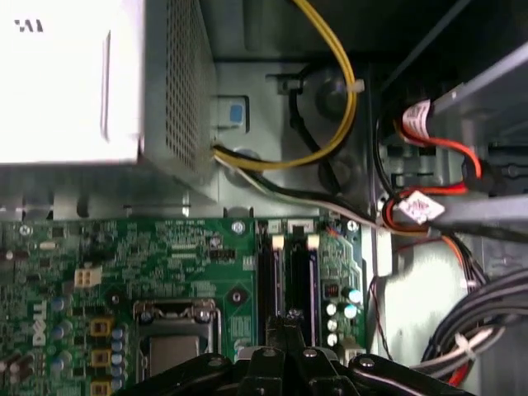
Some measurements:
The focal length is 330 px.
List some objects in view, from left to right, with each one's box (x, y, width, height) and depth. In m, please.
1. green motherboard: [0, 218, 365, 178]; 0.201 m
2. silver CPU socket: [133, 299, 89, 83]; 0.197 m
3. yellow cable: [214, 0, 143, 172]; 0.141 m
4. black RAM slot: [257, 234, 19, 111]; 0.202 m
5. black RAM slot: [272, 249, 15, 67]; 0.200 m
6. black RAM slot: [285, 237, 28, 108]; 0.198 m
7. black RAM slot: [307, 249, 14, 97]; 0.192 m
8. red cable: [384, 182, 84, 51]; 0.148 m
9. red cable: [400, 123, 82, 55]; 0.165 m
10. black cable bundle: [422, 269, 106, 92]; 0.149 m
11. red cable: [448, 363, 21, 24]; 0.155 m

